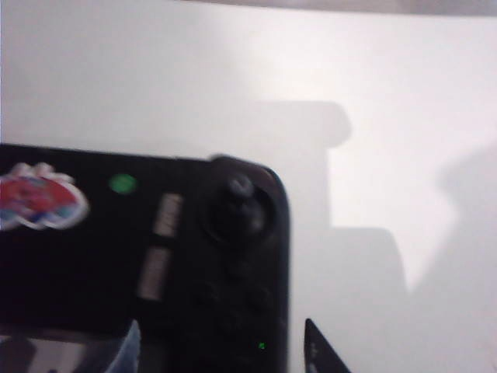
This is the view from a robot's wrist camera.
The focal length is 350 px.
Compare the remote control at pixel column 172, row 244 and the reddish sticker at pixel column 40, row 198: which is nearer the fingertips? Answer in JSON.
=> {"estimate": "remote control"}
